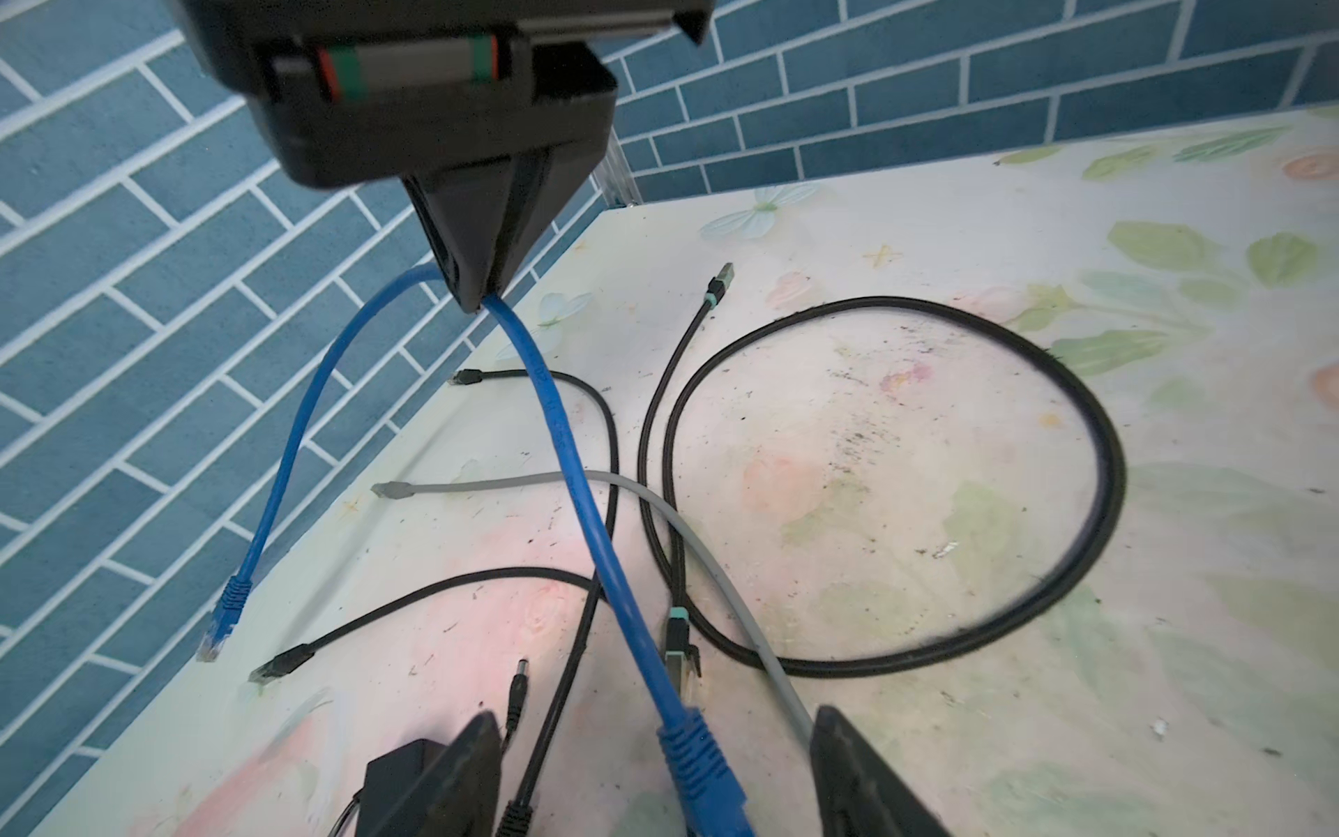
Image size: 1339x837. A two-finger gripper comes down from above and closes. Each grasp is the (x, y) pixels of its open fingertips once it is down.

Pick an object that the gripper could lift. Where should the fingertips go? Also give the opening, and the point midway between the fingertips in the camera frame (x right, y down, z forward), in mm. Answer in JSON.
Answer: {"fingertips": [[675, 561], [713, 524]], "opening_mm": 28, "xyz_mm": [24, 44, 261]}

